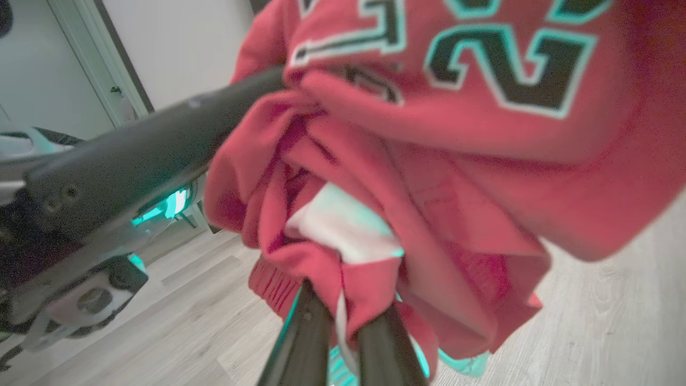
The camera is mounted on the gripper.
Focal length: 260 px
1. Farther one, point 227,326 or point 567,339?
Point 227,326.
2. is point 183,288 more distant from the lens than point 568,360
Yes.
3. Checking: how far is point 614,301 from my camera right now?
25.4 in.
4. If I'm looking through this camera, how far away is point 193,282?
46.2 in.
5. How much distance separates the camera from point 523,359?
22.8 in.
